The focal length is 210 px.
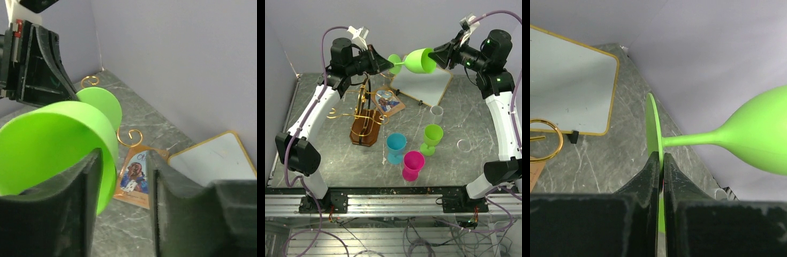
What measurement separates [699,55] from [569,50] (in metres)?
0.43

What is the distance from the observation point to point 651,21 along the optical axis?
763mm

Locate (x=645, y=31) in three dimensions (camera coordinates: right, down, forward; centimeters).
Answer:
(-4.9, -36.3, 78.9)

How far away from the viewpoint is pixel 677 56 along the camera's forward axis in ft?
2.50

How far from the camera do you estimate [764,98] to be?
0.488 feet

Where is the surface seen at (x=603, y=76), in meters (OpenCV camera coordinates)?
(-0.140, -0.131, 0.534)

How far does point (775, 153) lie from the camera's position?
13.4 cm

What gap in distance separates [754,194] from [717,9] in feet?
2.26

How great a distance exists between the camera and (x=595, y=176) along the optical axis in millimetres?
523

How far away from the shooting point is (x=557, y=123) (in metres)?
0.48

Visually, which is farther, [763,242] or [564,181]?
[564,181]

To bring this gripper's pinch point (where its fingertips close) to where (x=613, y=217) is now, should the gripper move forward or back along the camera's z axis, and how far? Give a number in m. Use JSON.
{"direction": "back", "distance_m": 0.117}

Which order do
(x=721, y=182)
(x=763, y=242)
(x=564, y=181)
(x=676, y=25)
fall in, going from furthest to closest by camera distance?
(x=721, y=182) → (x=676, y=25) → (x=564, y=181) → (x=763, y=242)

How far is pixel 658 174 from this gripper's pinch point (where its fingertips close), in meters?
0.04

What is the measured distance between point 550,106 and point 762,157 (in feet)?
1.49

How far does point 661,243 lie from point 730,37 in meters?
0.70

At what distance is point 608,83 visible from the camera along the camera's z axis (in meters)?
0.55

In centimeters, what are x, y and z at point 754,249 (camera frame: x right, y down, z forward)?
(1.3, 1.7, 2.8)

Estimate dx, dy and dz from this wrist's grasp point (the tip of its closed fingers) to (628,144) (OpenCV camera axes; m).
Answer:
(-0.094, 0.029, 0.484)

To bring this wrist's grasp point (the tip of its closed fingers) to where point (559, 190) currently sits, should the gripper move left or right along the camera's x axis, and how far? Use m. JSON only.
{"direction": "left", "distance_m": 0.221}

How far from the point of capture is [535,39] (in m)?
0.43

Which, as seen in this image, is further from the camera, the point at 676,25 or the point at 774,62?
the point at 676,25

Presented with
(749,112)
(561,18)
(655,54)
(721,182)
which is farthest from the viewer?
(721,182)

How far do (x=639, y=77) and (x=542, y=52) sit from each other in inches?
15.96

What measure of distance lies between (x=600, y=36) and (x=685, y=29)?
28.5 cm

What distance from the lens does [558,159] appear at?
48.5cm

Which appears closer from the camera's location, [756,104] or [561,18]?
[756,104]
